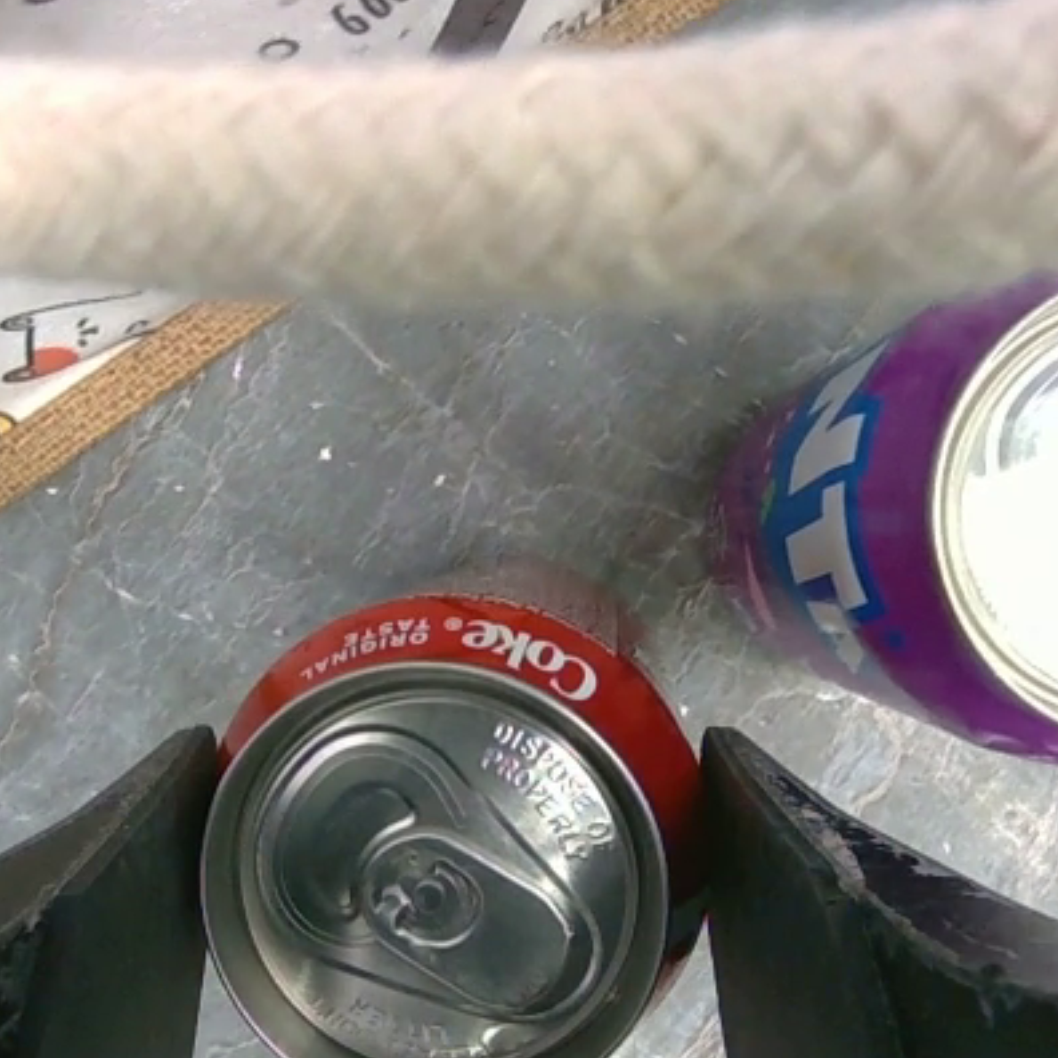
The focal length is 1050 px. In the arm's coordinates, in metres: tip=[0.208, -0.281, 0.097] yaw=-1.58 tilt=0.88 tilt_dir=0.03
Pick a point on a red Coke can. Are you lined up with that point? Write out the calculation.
Red Coke can: pixel (442, 901)
Going straight down, the gripper lands at: (461, 752)
Error right in the picture ≈ 0.000 m
Error up in the picture ≈ -0.013 m
Picture right, in the arm's axes = (cos(yaw), sin(yaw)) = (cos(-1.58), sin(-1.58)) = (-0.009, -1.000)
Picture up, in the arm's axes = (-sin(yaw), cos(yaw)) = (1.000, -0.009)
Move = error right × picture right + error up × picture up = 0.000 × (-0.009, -1.000) + (-0.013) × (1.000, -0.009) = (-0.013, 0.000) m
Target = tip + move = (0.208, -0.281) + (-0.013, 0.000) = (0.195, -0.281) m
Distance to move = √((-0.013)² + 0.000²) = 0.013 m
Lined up (within 0.02 m)? 0.013 < 0.02, so yes
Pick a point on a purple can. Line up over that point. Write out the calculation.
Purple can: pixel (1051, 514)
Going straight down, the gripper lands at: (461, 752)
Error right in the picture ≈ 0.068 m
Error up in the picture ≈ 0.031 m
Picture right, in the arm's axes = (cos(yaw), sin(yaw)) = (cos(-1.58), sin(-1.58)) = (-0.009, -1.000)
Picture up, in the arm's axes = (-sin(yaw), cos(yaw)) = (1.000, -0.009)
Move = error right × picture right + error up × picture up = 0.068 × (-0.009, -1.000) + 0.031 × (1.000, -0.009) = (0.030, -0.068) m
Target = tip + move = (0.208, -0.281) + (0.030, -0.068) = (0.238, -0.349) m
Distance to move = √(0.030² + (-0.068)²) = 0.074 m
Lined up before the move (within 0.02 m)? 0.074 ≥ 0.02, so no
